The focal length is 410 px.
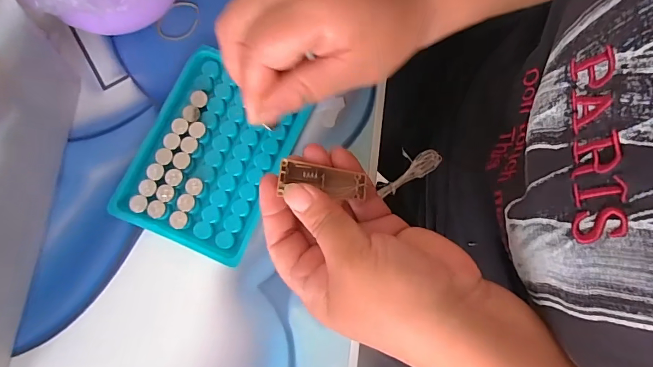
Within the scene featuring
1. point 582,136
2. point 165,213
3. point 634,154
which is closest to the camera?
point 634,154

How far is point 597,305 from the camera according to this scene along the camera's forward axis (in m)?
0.166

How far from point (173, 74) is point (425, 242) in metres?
0.211

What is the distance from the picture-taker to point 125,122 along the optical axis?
28.4 centimetres

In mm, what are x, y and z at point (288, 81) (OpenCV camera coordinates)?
(-19, -52, 207)

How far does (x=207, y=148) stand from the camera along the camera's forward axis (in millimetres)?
278

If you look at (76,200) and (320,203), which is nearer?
(320,203)

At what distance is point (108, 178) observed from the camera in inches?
10.76

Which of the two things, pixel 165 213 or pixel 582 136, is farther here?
pixel 165 213

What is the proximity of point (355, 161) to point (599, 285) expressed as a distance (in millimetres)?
131

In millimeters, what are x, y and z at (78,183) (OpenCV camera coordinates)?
(-166, 0, 273)

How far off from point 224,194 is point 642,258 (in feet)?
0.728

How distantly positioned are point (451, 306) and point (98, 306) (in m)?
0.216

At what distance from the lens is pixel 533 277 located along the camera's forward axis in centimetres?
20.0

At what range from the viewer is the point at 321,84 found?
0.211m

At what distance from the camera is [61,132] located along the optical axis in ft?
0.907

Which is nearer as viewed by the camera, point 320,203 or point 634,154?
point 634,154

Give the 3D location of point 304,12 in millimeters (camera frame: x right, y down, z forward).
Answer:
(-10, -77, 185)

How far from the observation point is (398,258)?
0.190 metres

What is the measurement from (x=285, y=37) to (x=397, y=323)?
0.460 feet

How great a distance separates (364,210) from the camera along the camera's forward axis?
0.792 ft

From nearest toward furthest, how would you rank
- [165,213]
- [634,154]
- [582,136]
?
[634,154], [582,136], [165,213]

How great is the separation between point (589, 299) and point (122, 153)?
11.02 inches
